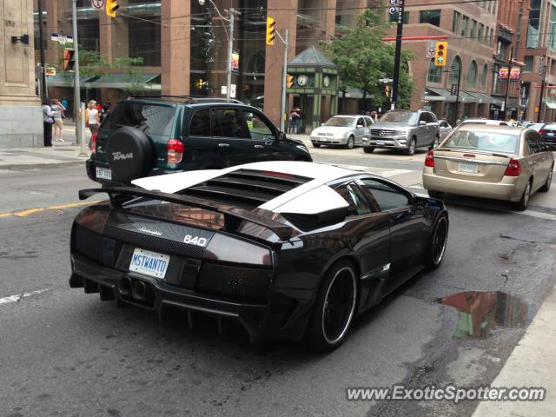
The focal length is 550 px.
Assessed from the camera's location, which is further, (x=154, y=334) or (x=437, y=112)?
(x=437, y=112)

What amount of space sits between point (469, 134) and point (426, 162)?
3.43 feet

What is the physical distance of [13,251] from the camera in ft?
20.8

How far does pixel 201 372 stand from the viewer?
147 inches

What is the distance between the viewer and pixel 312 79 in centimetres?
3609

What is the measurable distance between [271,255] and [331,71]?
112 feet

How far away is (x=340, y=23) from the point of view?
52688 mm

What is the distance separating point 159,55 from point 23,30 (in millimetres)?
29907

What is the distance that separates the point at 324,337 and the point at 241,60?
50.4 m

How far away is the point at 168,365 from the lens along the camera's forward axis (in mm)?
3795

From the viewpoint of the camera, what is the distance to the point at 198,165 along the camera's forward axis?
8.50 meters

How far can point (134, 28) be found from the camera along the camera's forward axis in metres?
50.1

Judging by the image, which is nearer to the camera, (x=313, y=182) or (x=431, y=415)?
(x=431, y=415)

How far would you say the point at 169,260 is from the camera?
374 centimetres

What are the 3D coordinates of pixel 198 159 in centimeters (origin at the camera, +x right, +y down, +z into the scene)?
(-124, -76, 851)

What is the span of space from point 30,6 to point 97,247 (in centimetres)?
1868

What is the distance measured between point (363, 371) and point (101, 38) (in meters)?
51.7

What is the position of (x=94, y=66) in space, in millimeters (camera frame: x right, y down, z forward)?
(-15290, -11820, 45438)

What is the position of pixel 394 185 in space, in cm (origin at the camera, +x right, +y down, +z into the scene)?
(120, -24, 560)

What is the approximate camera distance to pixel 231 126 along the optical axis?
932 centimetres

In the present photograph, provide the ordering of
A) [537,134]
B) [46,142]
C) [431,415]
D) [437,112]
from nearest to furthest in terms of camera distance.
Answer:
[431,415] → [537,134] → [46,142] → [437,112]

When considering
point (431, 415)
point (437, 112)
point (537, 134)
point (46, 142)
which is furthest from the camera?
point (437, 112)

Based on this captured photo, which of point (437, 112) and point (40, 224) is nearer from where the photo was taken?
point (40, 224)
